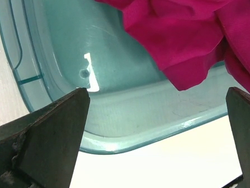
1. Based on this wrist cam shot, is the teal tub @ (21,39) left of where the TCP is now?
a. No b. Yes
b. Yes
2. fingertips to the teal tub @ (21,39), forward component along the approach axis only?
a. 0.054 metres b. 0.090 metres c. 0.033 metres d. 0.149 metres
c. 0.033 metres
